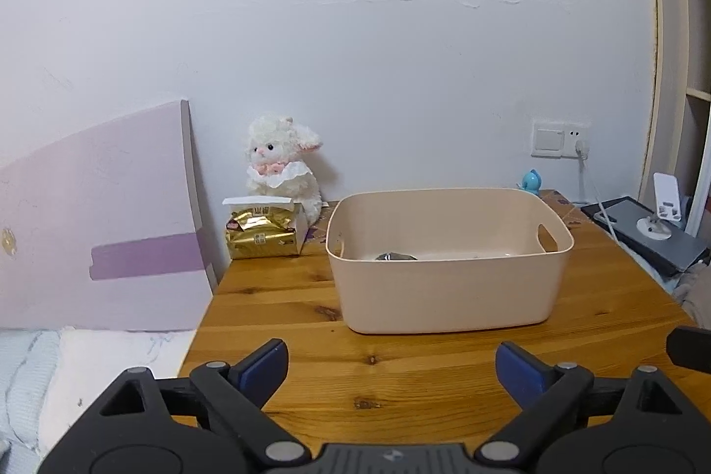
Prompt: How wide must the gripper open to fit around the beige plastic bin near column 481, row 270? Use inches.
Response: 10.2 inches

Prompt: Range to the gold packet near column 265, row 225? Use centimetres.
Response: 60.8 centimetres

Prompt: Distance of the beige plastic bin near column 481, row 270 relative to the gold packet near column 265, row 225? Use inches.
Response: 15.6 inches

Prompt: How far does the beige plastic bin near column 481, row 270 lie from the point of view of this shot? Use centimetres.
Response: 37.5 centimetres

